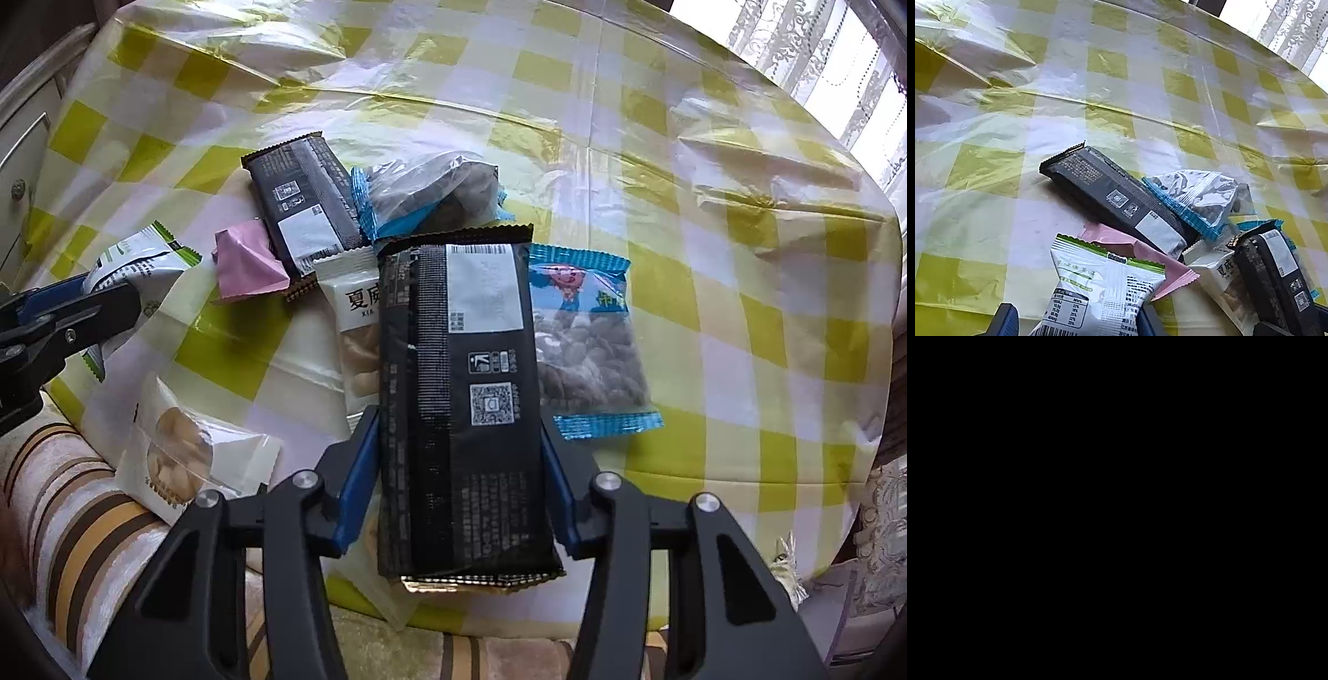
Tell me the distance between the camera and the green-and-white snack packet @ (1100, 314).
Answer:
Approximately 9.7 cm.
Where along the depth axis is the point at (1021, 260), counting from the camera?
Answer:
Approximately 16.4 cm.
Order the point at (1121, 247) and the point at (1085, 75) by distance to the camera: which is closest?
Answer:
The point at (1121, 247).
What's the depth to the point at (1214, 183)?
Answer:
Approximately 23.7 cm.
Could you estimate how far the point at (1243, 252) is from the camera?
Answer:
Approximately 19.5 cm.
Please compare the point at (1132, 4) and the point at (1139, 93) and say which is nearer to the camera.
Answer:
The point at (1139, 93).
